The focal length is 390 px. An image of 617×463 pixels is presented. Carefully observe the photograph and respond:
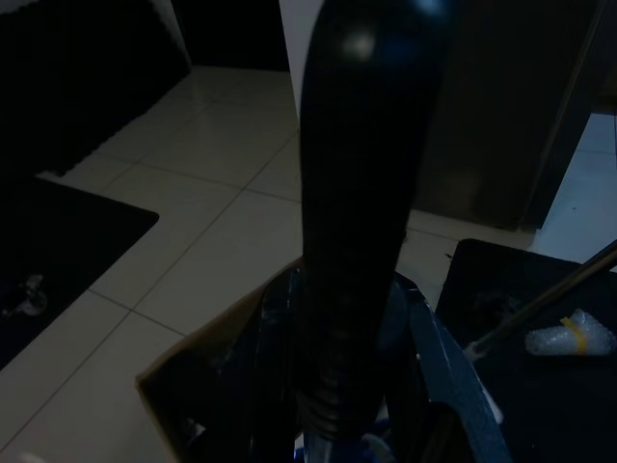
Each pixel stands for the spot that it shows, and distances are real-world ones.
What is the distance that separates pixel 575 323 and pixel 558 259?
0.741 ft

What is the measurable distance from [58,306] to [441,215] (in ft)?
3.54

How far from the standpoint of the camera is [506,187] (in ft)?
3.04

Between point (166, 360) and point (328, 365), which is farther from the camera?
point (166, 360)

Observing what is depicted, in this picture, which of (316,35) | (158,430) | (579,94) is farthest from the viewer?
(579,94)

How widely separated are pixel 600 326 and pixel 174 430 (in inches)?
31.84

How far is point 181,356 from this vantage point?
0.69 m

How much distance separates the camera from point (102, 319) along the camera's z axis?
3.169 ft

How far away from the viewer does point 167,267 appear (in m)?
1.07

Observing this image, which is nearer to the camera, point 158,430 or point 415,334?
point 415,334

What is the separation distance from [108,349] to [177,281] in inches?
9.12

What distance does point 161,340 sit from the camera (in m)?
0.90

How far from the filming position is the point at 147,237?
1.17 metres

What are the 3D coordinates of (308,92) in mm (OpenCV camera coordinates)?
(-1, -23, 61)

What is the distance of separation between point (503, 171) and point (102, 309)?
1.07 metres

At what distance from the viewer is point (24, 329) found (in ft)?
3.17

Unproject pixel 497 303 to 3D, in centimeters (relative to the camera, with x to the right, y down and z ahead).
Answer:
(39.8, 14.7, 81.3)

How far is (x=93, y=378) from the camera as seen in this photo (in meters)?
0.85

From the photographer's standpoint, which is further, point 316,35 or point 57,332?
point 57,332

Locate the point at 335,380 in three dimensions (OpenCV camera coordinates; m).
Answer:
(0.005, 0.028, 0.074)

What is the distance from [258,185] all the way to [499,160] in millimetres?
741

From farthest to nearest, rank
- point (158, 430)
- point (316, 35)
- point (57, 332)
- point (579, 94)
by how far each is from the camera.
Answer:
point (57, 332) → point (579, 94) → point (158, 430) → point (316, 35)

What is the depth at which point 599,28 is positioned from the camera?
25.98 inches
